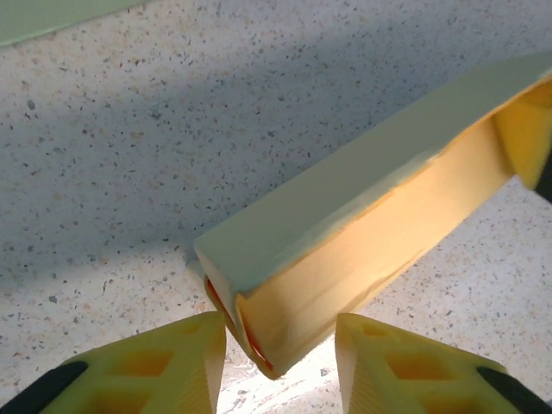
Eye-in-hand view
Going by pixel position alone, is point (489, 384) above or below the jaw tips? below
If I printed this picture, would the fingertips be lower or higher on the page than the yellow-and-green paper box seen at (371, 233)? lower
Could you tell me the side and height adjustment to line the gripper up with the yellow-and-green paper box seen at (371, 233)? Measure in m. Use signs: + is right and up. 0.030, 0.013
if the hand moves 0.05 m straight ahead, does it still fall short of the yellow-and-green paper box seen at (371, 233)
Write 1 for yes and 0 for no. 0
